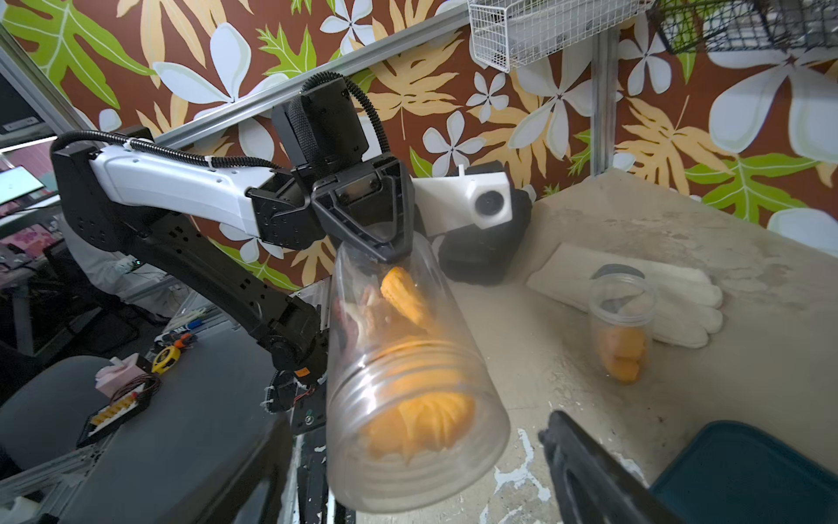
Query: Give the straight-line distance between the smaller jar at column 621, row 327 and the tool tip. Report lengths in m.
Result: 0.314 meters
